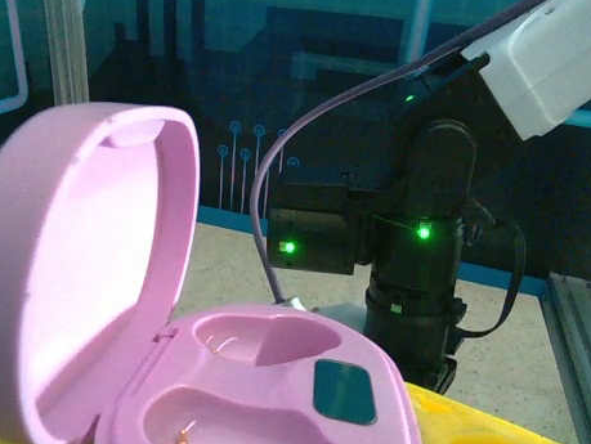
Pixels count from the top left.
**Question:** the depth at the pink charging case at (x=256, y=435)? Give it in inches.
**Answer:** Depth: 2.5 inches.

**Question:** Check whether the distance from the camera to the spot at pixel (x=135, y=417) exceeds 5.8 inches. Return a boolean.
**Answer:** False

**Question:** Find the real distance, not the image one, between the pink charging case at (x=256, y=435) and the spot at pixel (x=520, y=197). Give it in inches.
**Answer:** I get 26.1 inches.

